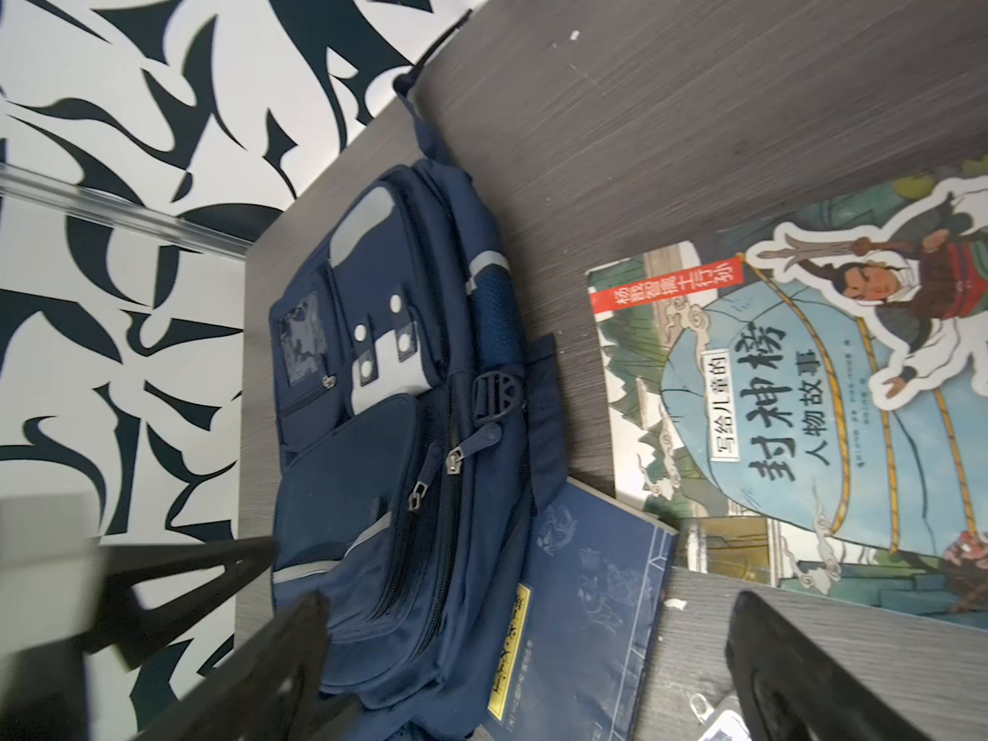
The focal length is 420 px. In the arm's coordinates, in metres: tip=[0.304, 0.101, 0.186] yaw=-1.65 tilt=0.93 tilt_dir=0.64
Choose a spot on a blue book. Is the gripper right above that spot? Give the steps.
Blue book: at (594, 572)
Going straight down, the gripper lands at: (739, 517)
Offset right in the picture ≈ -0.087 m
Offset up in the picture ≈ -0.039 m
Picture right, in the arm's axes = (cos(yaw), sin(yaw)) = (cos(-1.65), sin(-1.65)) = (-0.079, -0.997)
Picture up, in the arm's axes = (-sin(yaw), cos(yaw)) = (0.997, -0.079)
Move = offset right × picture right + offset up × picture up = -0.087 × (-0.079, -0.997) + (-0.039) × (0.997, -0.079) = (-0.032, 0.090) m
Goal = tip + move = (0.304, 0.101) + (-0.032, 0.090) = (0.272, 0.191) m
Distance to move = √((-0.032)² + 0.090²) = 0.096 m
Lined up (within 0.02 m)? 0.096 ≥ 0.02, so no
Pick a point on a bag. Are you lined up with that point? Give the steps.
Bag: at (422, 464)
Going straight down, the gripper lands at: (739, 517)
Offset right in the picture ≈ -0.181 m
Offset up in the picture ≈ 0.025 m
Picture right, in the arm's axes = (cos(yaw), sin(yaw)) = (cos(-1.65), sin(-1.65)) = (-0.079, -0.997)
Picture up, in the arm's axes = (-sin(yaw), cos(yaw)) = (0.997, -0.079)
Move = offset right × picture right + offset up × picture up = -0.181 × (-0.079, -0.997) + 0.025 × (0.997, -0.079) = (0.039, 0.178) m
Goal = tip + move = (0.304, 0.101) + (0.039, 0.178) = (0.343, 0.279) m
Distance to move = √(0.039² + 0.178²) = 0.182 m
Lined up (within 0.02 m)? 0.182 ≥ 0.02, so no
